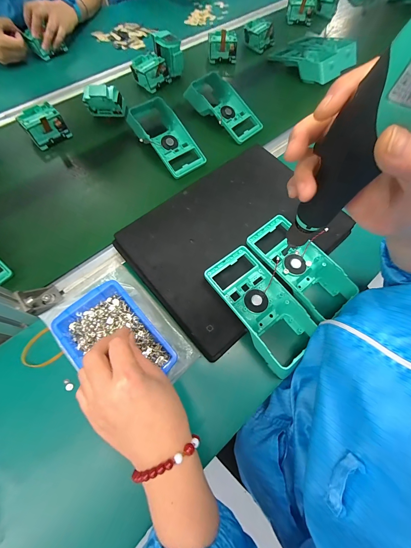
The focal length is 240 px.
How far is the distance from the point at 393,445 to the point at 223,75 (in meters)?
0.821

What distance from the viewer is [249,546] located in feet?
0.749

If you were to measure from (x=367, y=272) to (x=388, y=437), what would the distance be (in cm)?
31.4

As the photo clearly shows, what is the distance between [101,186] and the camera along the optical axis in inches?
20.55

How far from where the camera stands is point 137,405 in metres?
0.214

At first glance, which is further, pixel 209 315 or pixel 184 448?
pixel 209 315

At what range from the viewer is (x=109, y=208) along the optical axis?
21.48 inches

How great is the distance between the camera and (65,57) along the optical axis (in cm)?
62.9

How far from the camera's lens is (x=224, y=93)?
554mm

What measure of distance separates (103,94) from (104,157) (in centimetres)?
11.6

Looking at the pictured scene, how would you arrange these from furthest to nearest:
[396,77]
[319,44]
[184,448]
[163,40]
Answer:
1. [319,44]
2. [163,40]
3. [184,448]
4. [396,77]

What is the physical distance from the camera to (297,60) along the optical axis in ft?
2.064

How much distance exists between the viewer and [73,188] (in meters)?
0.503

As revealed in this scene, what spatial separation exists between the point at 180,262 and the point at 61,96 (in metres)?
0.519

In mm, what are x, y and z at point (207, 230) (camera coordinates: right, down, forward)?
(3, -74, 409)

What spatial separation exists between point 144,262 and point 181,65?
0.539 m

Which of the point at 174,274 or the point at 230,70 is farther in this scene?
the point at 230,70

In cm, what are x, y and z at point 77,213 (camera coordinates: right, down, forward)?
(-27.9, -13.3, 52.6)

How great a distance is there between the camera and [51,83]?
0.596 meters

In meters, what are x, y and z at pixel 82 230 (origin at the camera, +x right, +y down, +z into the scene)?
(-0.276, -0.097, 0.540)

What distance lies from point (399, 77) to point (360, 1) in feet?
3.936

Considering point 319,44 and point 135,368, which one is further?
point 319,44

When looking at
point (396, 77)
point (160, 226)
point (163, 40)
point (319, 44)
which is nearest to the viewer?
point (396, 77)
